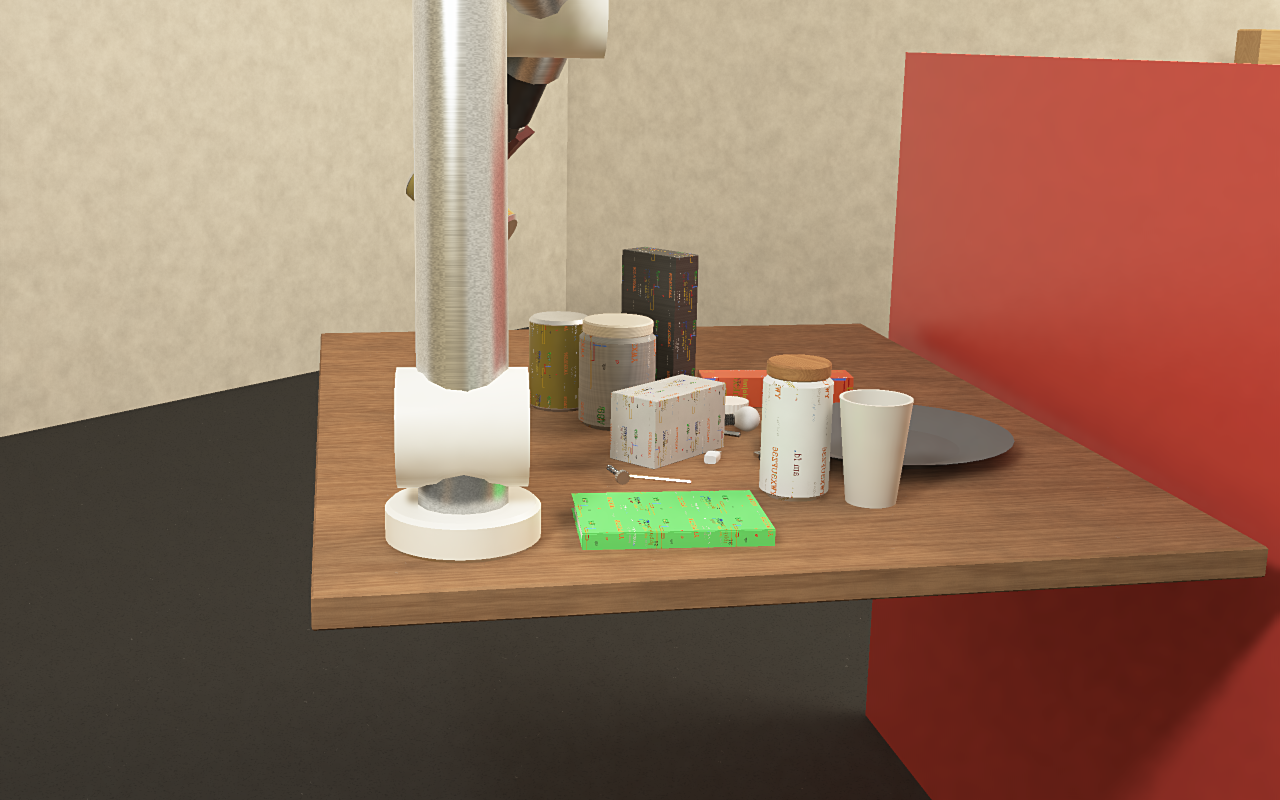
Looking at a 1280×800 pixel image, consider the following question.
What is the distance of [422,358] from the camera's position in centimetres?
126.9

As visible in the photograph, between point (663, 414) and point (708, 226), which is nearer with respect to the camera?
point (663, 414)

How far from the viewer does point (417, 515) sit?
4.167ft

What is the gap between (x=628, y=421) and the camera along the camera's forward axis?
1.555 metres

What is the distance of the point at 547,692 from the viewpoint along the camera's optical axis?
261.9 cm

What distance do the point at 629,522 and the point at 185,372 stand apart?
3.604 meters

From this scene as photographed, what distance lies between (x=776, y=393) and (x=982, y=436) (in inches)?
13.43

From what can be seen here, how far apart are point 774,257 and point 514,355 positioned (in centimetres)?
345.0

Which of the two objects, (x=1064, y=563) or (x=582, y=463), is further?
(x=582, y=463)

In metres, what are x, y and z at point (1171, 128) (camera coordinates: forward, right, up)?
(1.572, 0.562, 0.287)

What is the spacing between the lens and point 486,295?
1258 mm

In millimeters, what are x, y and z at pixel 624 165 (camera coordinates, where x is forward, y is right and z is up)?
(5775, -60, 911)

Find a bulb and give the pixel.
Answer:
(743, 418)

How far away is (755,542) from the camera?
1.315 meters

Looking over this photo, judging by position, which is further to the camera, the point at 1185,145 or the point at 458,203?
the point at 1185,145

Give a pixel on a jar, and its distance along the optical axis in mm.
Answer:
(796, 427), 1423 mm

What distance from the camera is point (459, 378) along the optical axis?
1255 millimetres

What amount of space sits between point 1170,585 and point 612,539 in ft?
2.198

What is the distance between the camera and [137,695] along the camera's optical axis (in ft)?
8.444
